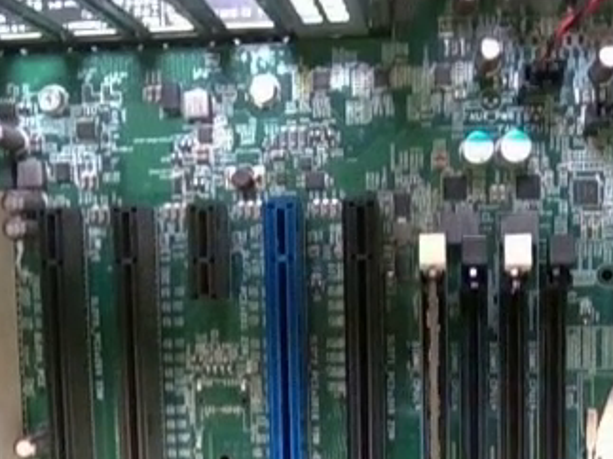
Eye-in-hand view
The distance from the camera to the motherboard at pixel [219, 399] is 8.0 in.
The scene depth at the point at [16, 274] is 8.3 in.
The point at [295, 65] has a depth from the camera of 8.0 in.
